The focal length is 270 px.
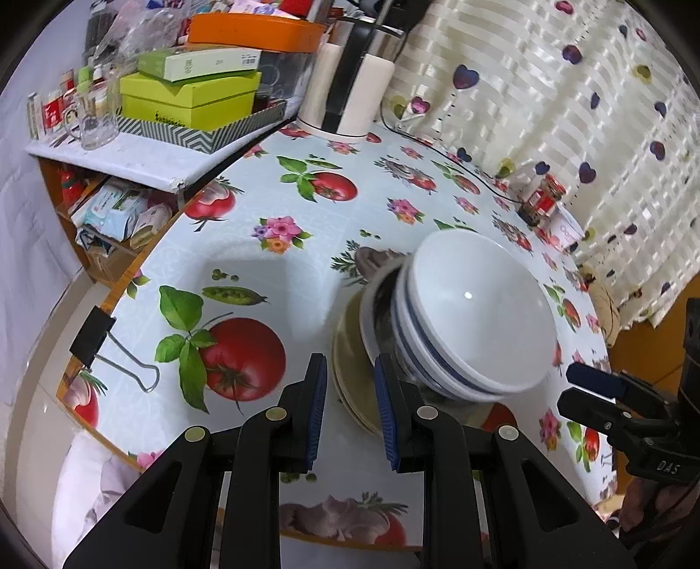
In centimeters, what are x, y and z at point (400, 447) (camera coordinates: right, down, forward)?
(1.5, 4.4, 6.8)

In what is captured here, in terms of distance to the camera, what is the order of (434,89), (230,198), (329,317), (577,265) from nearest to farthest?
(329,317), (230,198), (434,89), (577,265)

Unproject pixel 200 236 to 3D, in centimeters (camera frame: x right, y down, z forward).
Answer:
(-14.4, -5.7, 23.1)

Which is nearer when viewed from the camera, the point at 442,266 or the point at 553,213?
the point at 442,266

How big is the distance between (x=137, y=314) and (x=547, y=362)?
0.294 metres

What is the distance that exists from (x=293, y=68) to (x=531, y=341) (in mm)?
669

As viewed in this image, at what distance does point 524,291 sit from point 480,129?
553 millimetres

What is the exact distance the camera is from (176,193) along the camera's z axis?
0.274 m

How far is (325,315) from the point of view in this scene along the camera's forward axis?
228mm

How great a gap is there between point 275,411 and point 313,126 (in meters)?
0.471

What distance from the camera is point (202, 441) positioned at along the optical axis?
0.061 meters

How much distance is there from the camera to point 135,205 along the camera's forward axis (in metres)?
0.466

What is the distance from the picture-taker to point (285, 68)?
0.423m

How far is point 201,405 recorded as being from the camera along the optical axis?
0.512 ft

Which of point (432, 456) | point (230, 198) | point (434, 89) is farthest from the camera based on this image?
point (434, 89)

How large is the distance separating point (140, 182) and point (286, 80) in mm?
417

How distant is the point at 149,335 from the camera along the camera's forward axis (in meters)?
0.167

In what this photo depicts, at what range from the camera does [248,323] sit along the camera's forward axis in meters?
0.202

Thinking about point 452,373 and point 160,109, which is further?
point 160,109

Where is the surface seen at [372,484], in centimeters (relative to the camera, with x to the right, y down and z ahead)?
(1.8, 13.8, 15.9)

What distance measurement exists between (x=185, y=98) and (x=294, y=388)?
0.398 m

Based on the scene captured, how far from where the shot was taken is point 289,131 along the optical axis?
40.5 centimetres
